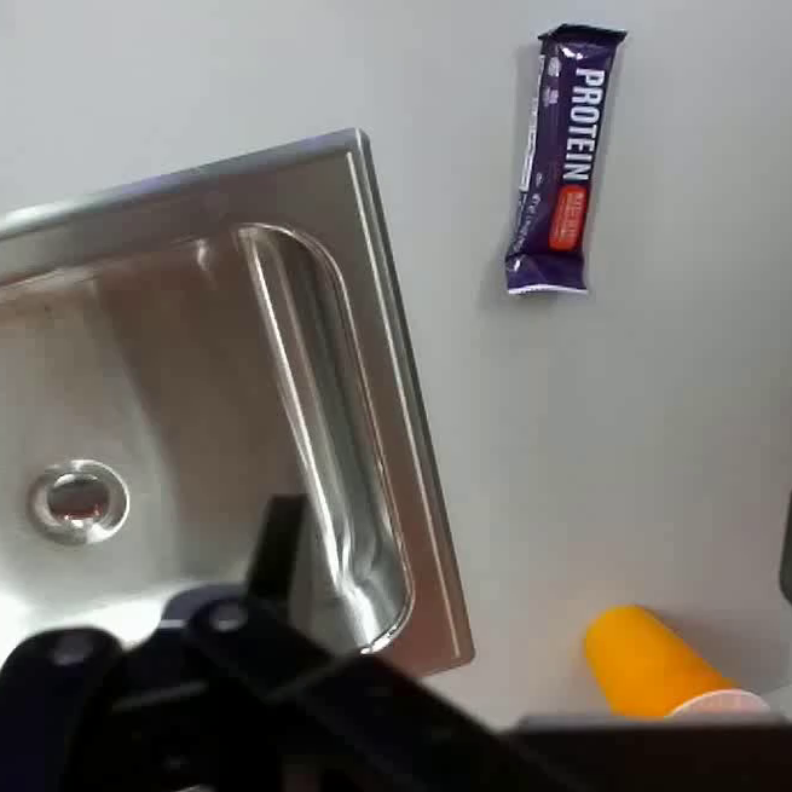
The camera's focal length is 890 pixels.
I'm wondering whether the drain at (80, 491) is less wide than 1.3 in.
No

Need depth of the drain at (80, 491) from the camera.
Approximately 599 mm.

